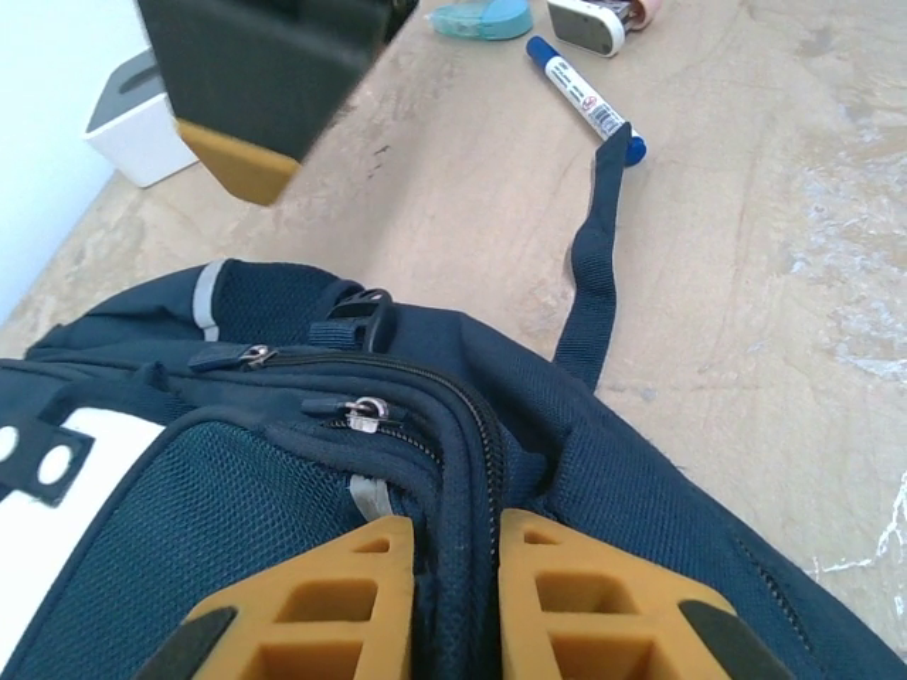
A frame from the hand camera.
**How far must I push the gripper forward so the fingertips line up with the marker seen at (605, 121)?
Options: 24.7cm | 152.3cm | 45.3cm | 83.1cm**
24.7cm

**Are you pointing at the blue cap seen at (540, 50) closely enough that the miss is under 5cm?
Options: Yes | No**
No

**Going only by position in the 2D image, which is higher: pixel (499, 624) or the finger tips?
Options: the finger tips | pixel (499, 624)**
the finger tips

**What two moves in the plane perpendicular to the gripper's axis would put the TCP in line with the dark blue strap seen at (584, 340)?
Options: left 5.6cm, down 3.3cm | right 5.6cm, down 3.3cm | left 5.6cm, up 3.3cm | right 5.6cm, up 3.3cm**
right 5.6cm, down 3.3cm

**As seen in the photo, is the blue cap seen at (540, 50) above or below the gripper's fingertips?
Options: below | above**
above

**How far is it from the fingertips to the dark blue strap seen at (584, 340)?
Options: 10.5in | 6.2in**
6.2in

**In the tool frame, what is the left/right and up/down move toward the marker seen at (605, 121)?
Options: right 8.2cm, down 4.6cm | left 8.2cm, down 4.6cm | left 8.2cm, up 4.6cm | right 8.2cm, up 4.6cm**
right 8.2cm, up 4.6cm

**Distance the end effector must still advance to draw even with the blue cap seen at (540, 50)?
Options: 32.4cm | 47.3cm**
32.4cm

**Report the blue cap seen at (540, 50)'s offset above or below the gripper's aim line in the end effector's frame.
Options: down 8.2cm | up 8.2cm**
up 8.2cm

